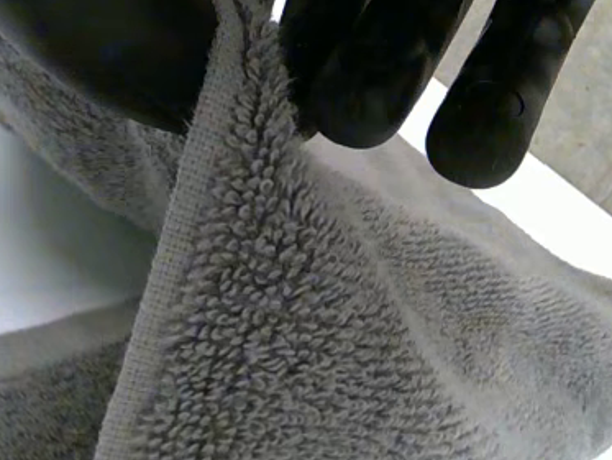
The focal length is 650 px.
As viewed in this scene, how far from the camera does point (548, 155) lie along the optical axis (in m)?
0.701

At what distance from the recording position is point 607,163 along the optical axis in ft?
2.172

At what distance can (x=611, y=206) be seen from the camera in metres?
0.665

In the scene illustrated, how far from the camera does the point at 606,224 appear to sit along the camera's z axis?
2.096 ft

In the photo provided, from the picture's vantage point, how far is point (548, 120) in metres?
0.698

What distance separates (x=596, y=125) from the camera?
0.666 metres

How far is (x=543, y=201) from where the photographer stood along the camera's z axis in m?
0.620
